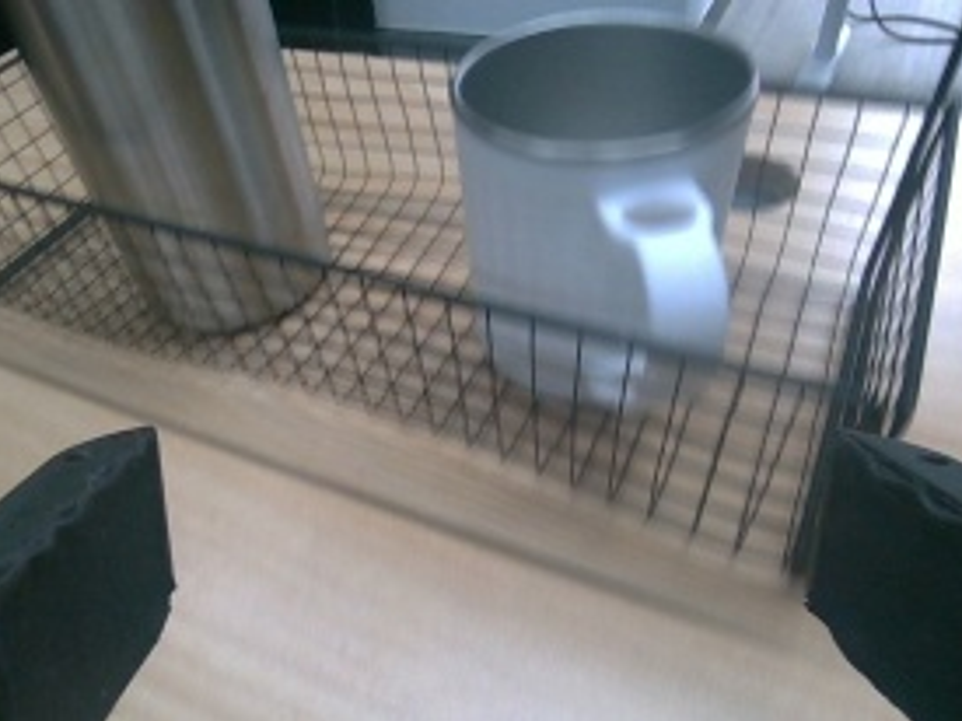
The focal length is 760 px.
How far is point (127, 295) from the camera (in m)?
0.351
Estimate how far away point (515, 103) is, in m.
0.254
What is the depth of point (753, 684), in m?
0.200
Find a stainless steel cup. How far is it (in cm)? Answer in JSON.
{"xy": [159, 71], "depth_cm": 24.1}
